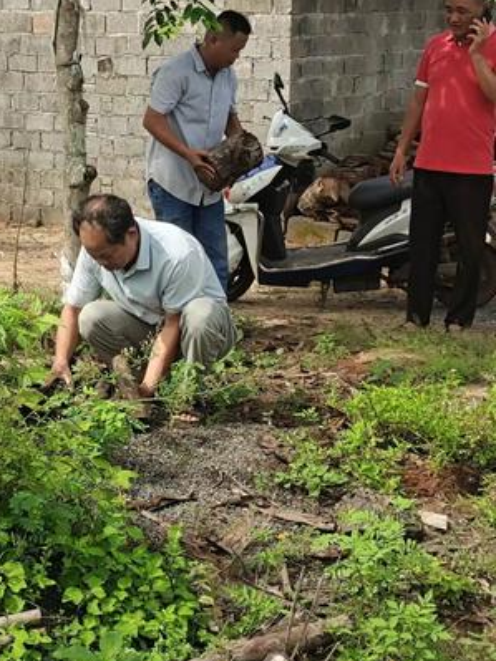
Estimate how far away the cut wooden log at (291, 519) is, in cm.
424.2
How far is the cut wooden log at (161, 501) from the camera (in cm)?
432.4
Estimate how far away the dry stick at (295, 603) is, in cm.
354.6
